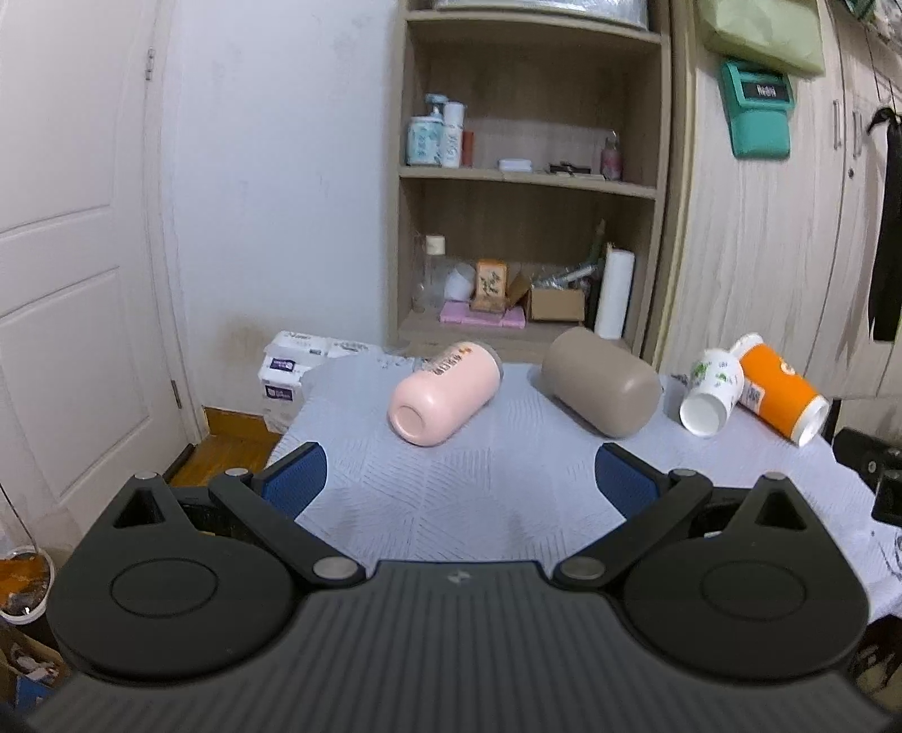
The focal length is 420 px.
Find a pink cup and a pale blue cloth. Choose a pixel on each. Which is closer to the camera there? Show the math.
Pink cup: at (443, 394), depth ≈ 34.0 cm
Pale blue cloth: at (480, 496), depth ≈ 29.9 cm
Compare the depths: 29.9 < 34.0
Closer to the camera: pale blue cloth
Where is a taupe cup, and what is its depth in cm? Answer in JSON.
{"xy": [601, 380], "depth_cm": 36.2}
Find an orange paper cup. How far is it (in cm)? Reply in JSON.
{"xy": [781, 392], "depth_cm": 36.6}
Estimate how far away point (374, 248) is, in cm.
112.0
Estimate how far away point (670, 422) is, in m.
0.401
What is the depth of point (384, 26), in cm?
86.8
